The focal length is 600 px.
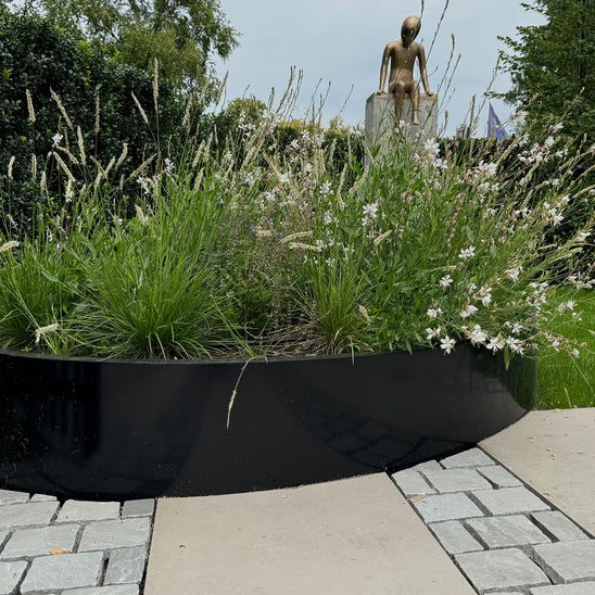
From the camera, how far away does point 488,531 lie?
189cm

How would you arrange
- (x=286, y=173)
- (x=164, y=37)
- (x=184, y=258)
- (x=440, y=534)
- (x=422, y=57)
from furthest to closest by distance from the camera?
(x=164, y=37)
(x=422, y=57)
(x=286, y=173)
(x=184, y=258)
(x=440, y=534)

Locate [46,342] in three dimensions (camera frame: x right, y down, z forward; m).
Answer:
(-0.99, 0.18, 2.42)

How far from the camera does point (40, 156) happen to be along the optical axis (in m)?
4.48

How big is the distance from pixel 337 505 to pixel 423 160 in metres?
1.55

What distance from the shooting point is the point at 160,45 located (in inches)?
793

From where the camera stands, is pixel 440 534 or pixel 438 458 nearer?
pixel 440 534

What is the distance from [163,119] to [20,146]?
5.27 ft

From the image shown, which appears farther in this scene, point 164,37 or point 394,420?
point 164,37

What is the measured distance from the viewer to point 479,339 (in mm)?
2134

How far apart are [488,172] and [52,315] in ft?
6.38

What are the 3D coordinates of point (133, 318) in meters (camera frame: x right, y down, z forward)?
(-0.60, 0.08, 2.24)

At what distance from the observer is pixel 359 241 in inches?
104

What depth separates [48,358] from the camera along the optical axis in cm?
215

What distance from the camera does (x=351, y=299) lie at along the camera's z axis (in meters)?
2.37

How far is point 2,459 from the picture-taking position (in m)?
2.25

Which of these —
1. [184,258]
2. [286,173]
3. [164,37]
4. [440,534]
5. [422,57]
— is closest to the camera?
[440,534]

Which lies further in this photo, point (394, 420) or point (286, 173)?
point (286, 173)

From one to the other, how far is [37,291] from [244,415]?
3.33 ft

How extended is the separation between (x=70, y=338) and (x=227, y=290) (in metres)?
0.65

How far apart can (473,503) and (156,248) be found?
1.48 metres

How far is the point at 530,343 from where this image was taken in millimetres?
2807

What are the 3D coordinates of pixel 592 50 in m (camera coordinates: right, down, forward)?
(5.73, -4.80, 11.40)
